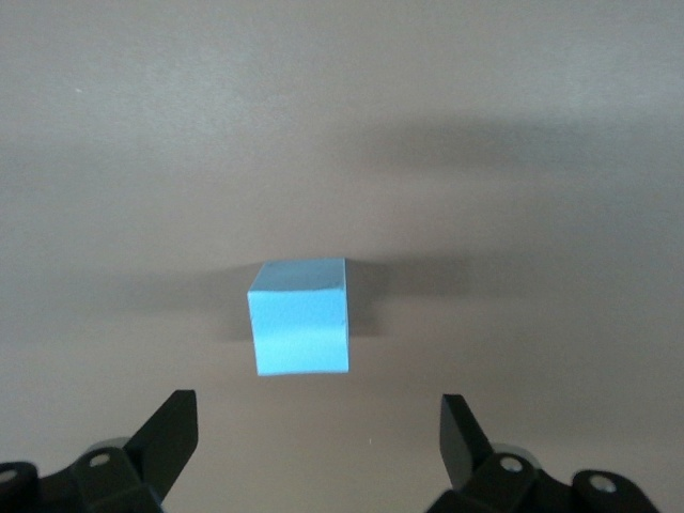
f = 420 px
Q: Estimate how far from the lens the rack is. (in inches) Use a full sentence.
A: This photo doesn't show any rack.
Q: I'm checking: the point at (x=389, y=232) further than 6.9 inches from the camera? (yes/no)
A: Yes
